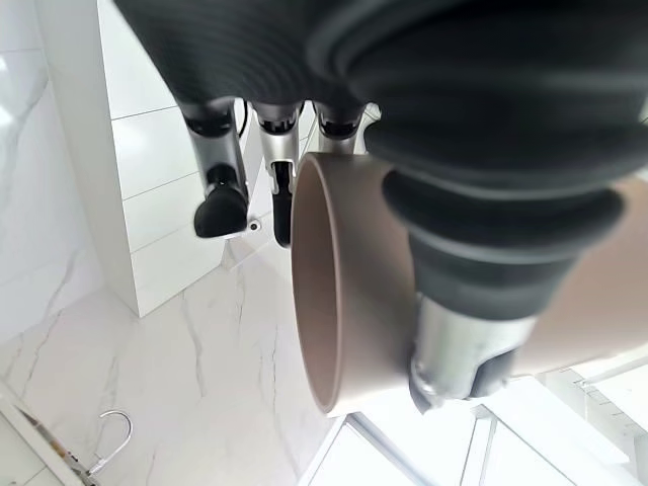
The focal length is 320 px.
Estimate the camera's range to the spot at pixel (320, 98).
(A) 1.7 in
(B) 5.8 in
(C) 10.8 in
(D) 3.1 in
(D) 3.1 in
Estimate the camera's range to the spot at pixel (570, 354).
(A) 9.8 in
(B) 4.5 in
(B) 4.5 in
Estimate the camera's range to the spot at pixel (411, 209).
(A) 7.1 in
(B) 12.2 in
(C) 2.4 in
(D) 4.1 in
(C) 2.4 in
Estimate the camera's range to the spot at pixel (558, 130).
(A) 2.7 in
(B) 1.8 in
(B) 1.8 in
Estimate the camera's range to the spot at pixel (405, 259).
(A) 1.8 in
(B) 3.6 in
(B) 3.6 in
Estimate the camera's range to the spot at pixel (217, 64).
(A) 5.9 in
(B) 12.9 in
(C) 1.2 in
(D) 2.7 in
(D) 2.7 in
